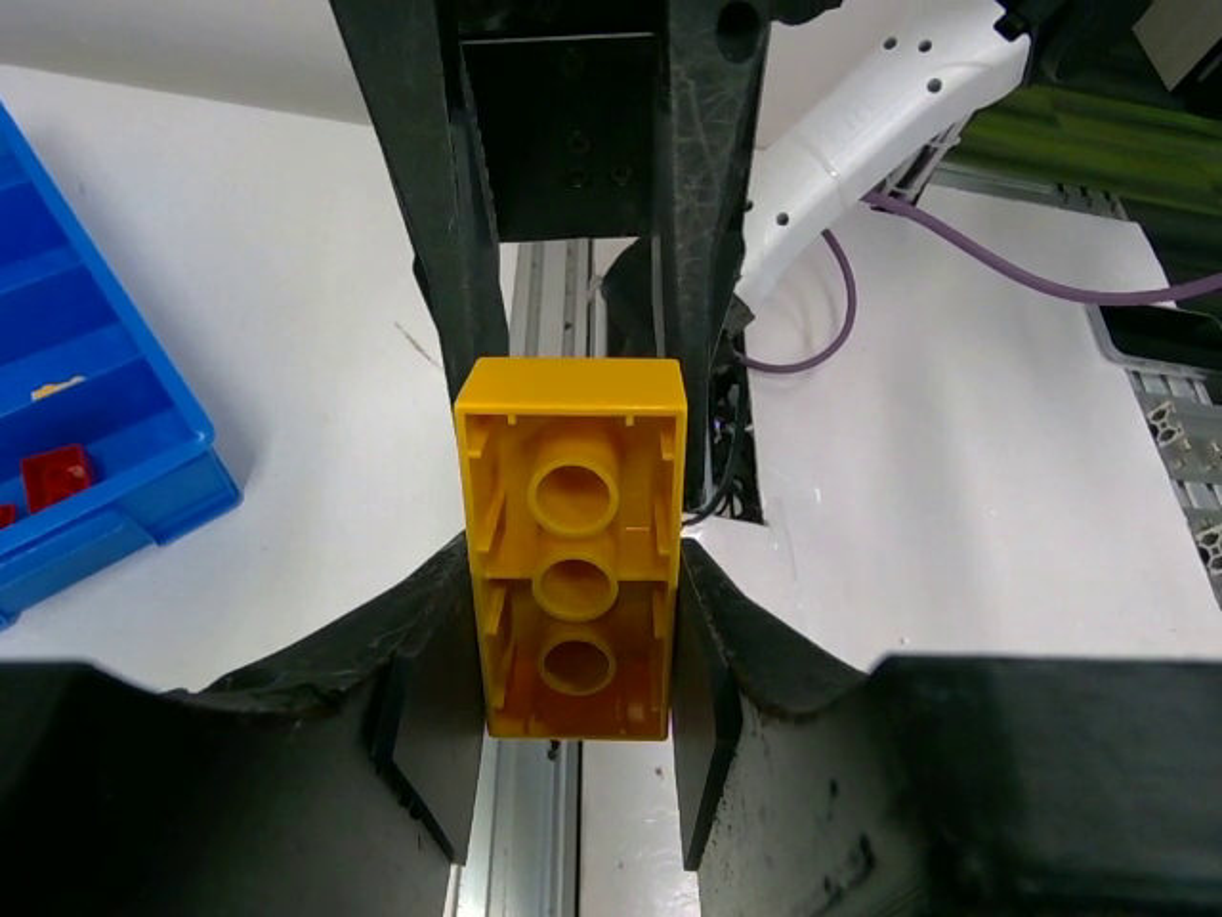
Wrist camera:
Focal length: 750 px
If you covered the half of the photo that doesn't show the part of the blue tray at [69, 323], which half would stay visible, right or left?
left
Someone says the red lego at [52, 476] is nearer to the camera than the yellow lego at [569, 444]. Are they right?
no
If a robot asked for the rightmost of the red lego at [52, 476] and the yellow lego at [569, 444] picked the red lego at [52, 476], did it make a mistake?
yes
